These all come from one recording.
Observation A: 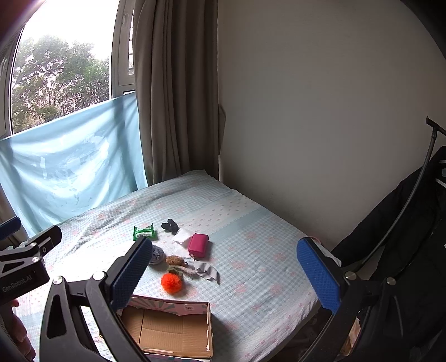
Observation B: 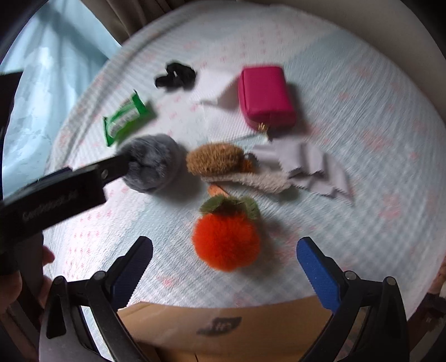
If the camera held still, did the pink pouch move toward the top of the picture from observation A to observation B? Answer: yes
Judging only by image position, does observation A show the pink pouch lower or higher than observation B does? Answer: lower
